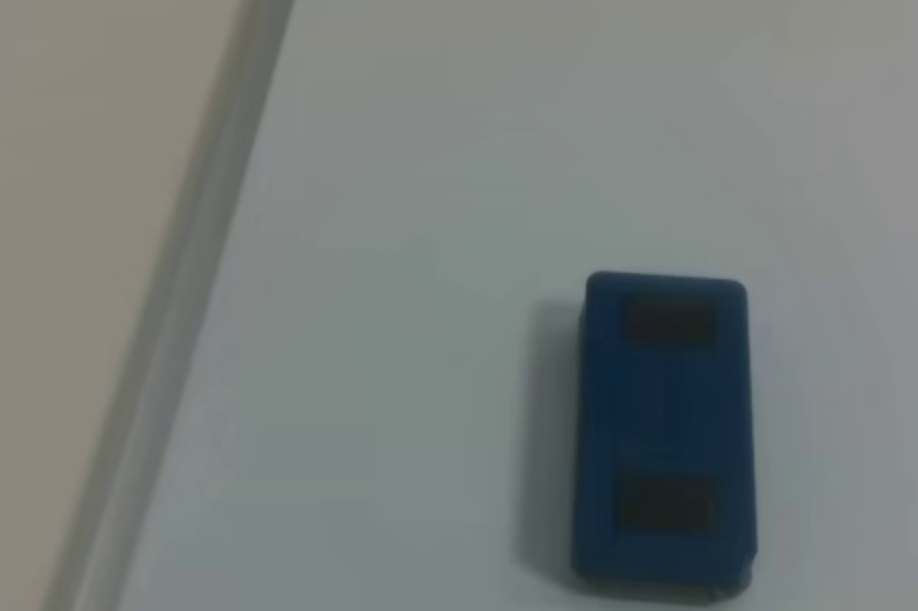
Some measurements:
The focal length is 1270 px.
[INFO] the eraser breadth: 5.2 cm
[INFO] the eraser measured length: 10.4 cm
